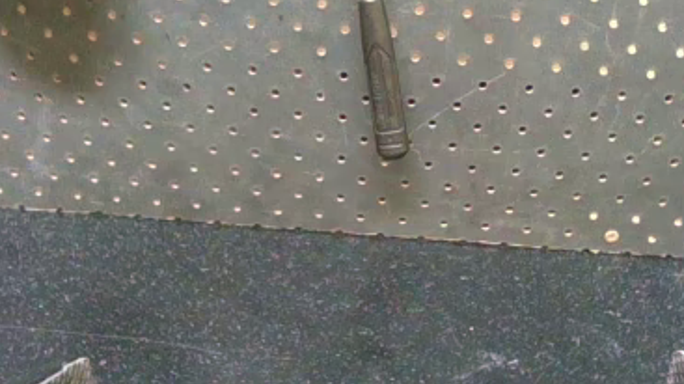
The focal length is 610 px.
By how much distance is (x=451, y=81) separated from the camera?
1.083 ft

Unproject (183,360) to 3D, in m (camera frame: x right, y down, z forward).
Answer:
(-0.076, 0.081, 0.301)

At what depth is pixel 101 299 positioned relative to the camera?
33.7cm

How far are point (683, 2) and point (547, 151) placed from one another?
4.05 inches

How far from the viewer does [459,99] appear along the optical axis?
0.334 meters

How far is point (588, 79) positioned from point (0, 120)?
343 millimetres

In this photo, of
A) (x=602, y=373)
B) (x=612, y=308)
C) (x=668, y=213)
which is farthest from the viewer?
(x=668, y=213)

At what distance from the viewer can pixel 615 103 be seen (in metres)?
0.323

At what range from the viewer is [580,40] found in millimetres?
310

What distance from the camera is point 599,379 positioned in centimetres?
29.0

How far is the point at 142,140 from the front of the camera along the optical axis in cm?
37.3

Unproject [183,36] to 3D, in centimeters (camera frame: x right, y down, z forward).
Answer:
(-8.6, -8.6, 33.9)

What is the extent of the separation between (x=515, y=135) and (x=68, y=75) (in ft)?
0.848

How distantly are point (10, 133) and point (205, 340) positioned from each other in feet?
0.611

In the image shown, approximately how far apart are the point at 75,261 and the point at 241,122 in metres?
0.125

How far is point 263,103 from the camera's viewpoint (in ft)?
1.152

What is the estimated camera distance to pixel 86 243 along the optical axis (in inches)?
14.87

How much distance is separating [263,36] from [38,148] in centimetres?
16.3

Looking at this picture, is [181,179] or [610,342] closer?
[610,342]

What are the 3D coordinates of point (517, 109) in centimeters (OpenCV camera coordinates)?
(9.8, -4.6, 33.3)

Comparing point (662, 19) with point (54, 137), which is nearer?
point (662, 19)

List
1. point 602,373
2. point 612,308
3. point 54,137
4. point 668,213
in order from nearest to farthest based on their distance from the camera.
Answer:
point 602,373 → point 612,308 → point 668,213 → point 54,137

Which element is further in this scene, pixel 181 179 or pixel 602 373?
pixel 181 179
